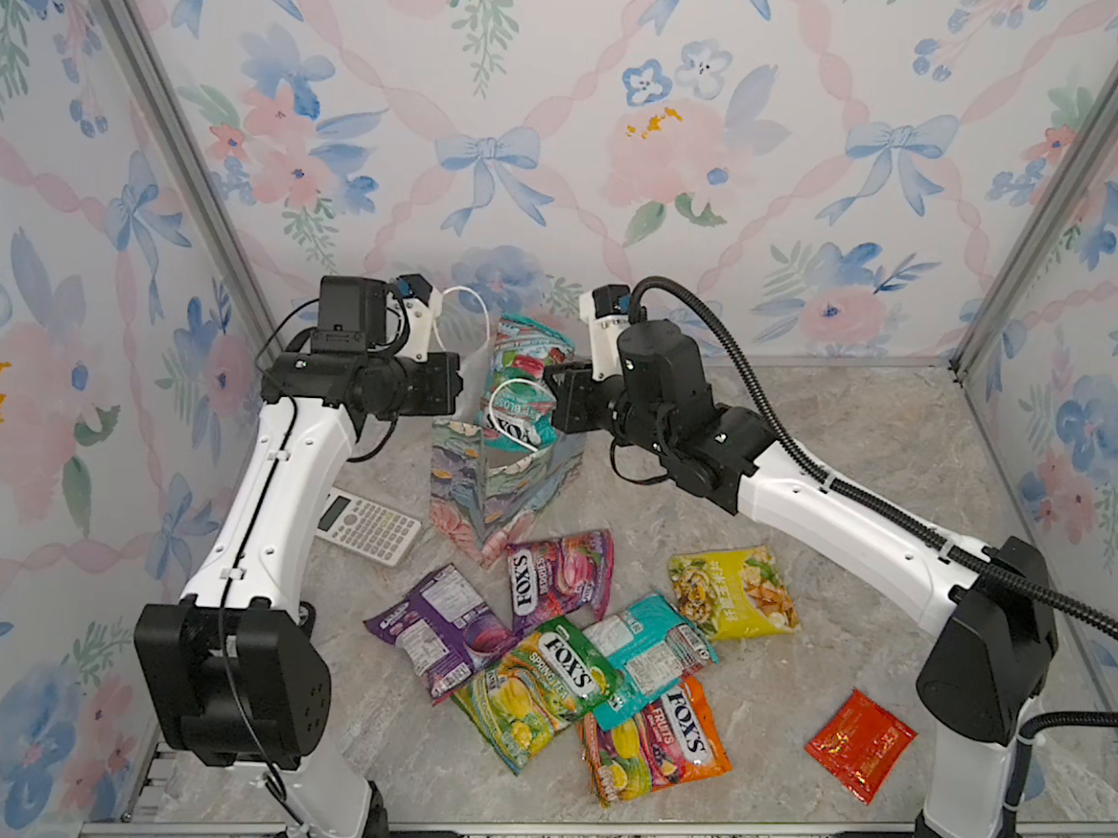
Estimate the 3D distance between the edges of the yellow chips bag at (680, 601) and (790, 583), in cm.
15.1
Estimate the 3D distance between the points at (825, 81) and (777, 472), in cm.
60.7
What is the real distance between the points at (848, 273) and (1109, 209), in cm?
33.7
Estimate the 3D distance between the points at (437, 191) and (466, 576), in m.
0.545
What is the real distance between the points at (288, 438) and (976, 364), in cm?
115.0
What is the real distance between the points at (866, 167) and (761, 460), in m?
0.625
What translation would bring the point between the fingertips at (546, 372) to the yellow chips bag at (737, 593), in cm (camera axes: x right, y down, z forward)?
24.5, 27.7, 14.5
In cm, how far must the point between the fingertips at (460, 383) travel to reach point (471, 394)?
3.9
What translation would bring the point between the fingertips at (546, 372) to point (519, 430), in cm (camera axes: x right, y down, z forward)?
-3.2, 6.4, 2.4
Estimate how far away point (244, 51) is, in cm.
87.7
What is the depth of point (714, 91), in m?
0.923
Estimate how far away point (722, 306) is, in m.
1.191
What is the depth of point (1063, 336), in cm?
103.0
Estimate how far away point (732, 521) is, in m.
1.036
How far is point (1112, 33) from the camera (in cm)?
85.9
